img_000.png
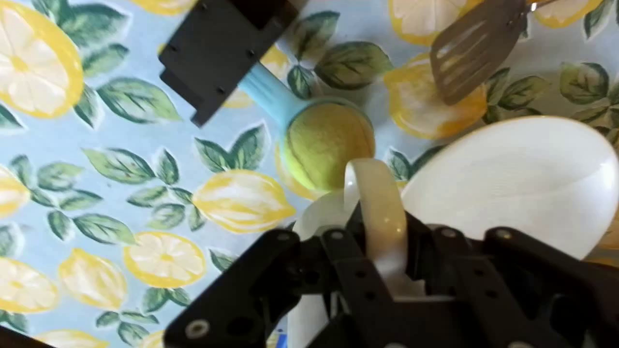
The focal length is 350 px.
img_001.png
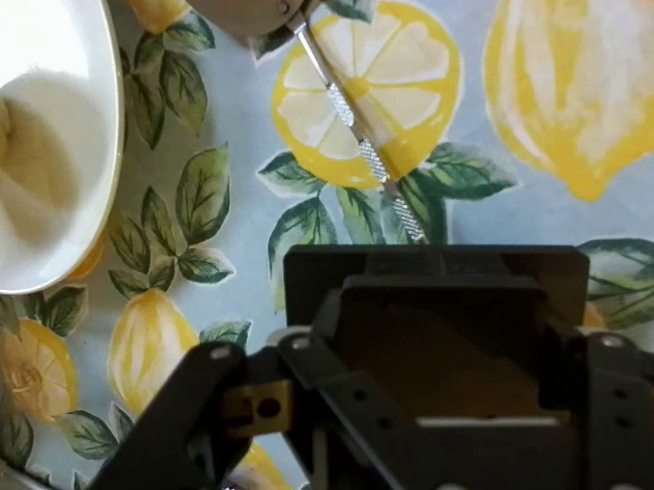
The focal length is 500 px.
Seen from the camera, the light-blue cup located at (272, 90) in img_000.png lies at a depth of 24.3cm.
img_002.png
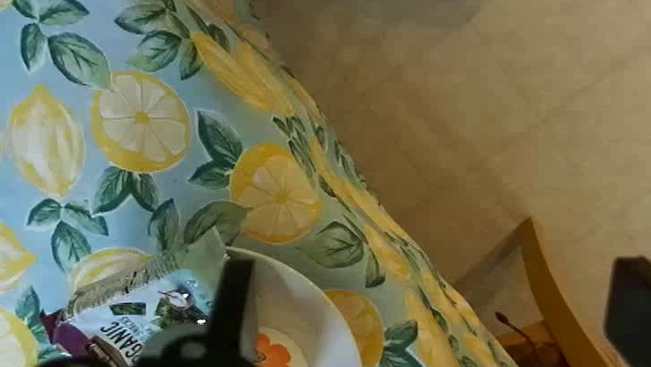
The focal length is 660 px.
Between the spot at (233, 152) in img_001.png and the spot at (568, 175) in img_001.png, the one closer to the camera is the spot at (568, 175) in img_001.png.
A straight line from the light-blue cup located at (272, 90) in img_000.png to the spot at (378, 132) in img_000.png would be 10.6cm long.
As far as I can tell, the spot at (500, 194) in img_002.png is 117.6cm from the camera.
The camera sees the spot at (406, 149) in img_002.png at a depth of 117.0cm.
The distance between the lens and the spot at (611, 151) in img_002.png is 113.7cm.
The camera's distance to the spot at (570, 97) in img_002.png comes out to 111.8cm.
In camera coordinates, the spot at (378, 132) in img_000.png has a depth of 30.3cm.
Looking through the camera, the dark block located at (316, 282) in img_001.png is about 16.8cm away.
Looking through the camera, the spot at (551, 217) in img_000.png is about 35.3cm away.
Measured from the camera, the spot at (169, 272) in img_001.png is 27.0cm away.
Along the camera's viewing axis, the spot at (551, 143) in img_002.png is 114.2cm out.
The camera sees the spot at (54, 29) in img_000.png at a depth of 24.8cm.
